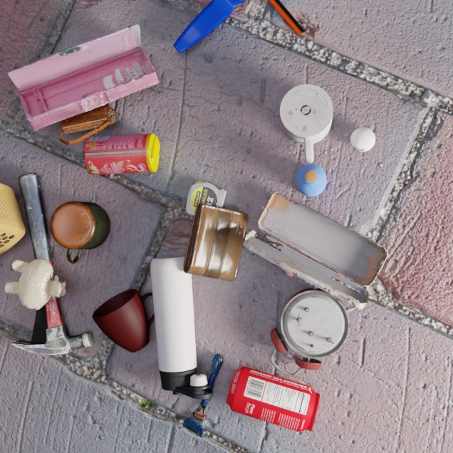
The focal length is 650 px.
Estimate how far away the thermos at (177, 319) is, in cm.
109.4
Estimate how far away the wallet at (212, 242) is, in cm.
109.7
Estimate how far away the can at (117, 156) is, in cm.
113.3
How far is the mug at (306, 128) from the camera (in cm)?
106.9
